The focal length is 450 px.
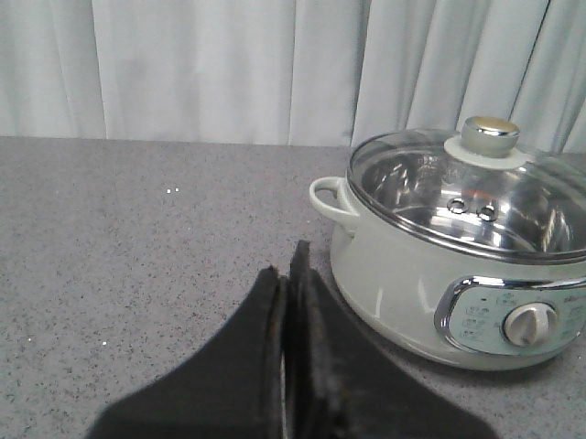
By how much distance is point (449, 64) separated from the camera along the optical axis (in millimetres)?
766

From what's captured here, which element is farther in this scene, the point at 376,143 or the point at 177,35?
the point at 177,35

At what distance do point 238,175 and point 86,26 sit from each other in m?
0.318

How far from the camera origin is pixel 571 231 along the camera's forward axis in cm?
40.3

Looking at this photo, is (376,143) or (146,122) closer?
(376,143)

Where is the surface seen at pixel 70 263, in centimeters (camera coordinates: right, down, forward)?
(-24.4, 7.1, 49.4)

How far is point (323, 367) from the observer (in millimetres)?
74

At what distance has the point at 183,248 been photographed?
0.529 metres

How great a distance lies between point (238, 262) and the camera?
20.12 inches

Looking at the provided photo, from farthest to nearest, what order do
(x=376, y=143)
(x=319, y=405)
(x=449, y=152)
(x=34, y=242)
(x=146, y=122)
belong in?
1. (x=146, y=122)
2. (x=34, y=242)
3. (x=376, y=143)
4. (x=449, y=152)
5. (x=319, y=405)

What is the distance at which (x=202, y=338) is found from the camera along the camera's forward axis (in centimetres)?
41.3

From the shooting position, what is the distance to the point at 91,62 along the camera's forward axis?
71.2cm

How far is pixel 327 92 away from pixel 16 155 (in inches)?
20.08

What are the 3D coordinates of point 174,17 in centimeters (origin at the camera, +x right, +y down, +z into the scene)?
(-18.3, -27.8, 69.3)

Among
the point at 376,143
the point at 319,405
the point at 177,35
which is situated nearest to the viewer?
the point at 319,405

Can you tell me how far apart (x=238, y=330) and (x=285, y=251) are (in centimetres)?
45.0

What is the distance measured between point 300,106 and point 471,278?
513 millimetres

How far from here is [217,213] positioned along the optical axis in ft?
1.971

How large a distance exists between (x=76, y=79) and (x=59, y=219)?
273mm

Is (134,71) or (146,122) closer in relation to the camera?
(134,71)

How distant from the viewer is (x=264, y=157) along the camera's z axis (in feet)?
2.513

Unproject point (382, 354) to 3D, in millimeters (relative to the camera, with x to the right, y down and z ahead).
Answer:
(16, 27, 80)

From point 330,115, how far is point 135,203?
368 millimetres
